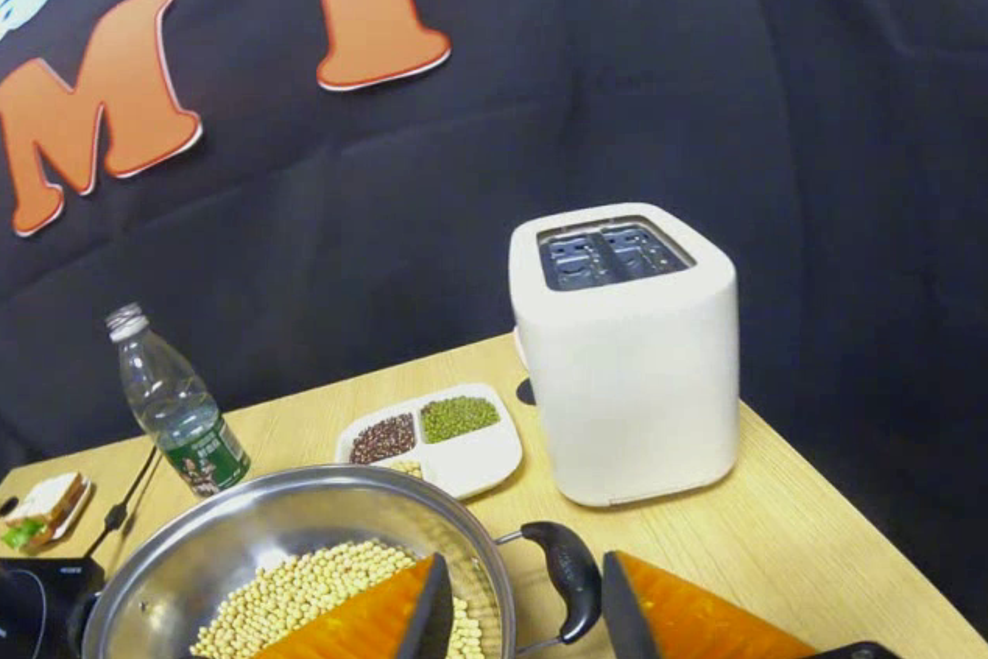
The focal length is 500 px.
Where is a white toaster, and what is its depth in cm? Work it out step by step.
Position in the image: (627, 355)
Edge pixels: (523, 365), (739, 341)
Size in the image = √((739 − 523)² + (365 − 341)²) = 217 px
Actual size ≈ 11.4 cm
Distance = focal length × actual size / size in the image = 500 × 11.4 / 217 = 26.3 cm
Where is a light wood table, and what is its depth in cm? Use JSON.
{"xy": [812, 581], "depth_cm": 19.9}
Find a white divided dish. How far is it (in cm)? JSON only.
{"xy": [438, 444], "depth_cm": 38.4}
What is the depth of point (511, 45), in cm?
49.1
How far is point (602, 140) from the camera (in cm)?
56.3
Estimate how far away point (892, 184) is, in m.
0.463
